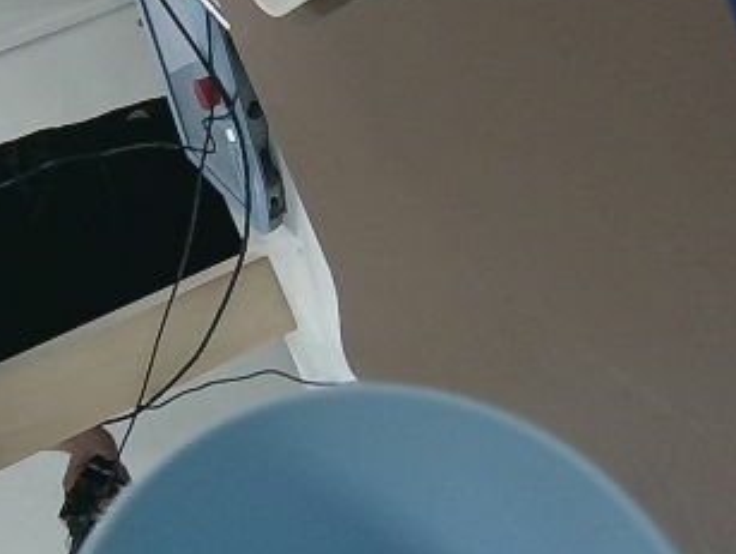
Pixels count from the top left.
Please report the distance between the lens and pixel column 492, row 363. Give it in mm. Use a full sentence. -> The depth of pixel column 492, row 363 is 473 mm.
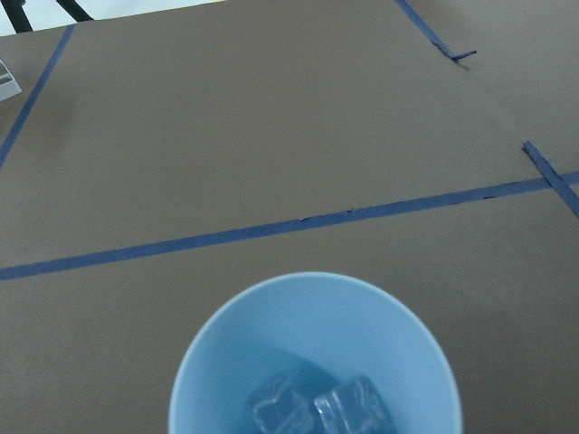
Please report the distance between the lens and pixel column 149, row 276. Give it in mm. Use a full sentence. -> The depth of pixel column 149, row 276 is 252 mm.
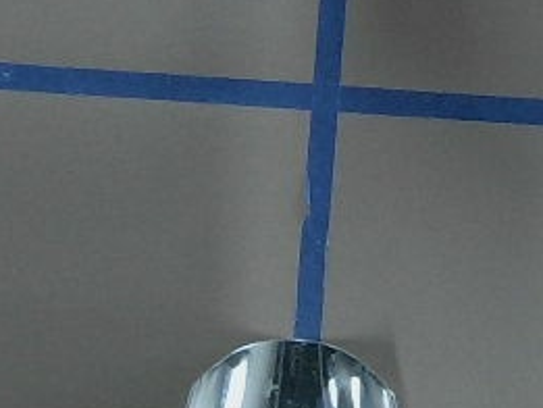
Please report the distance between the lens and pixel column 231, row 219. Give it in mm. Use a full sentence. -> The depth of pixel column 231, row 219 is 359 mm.
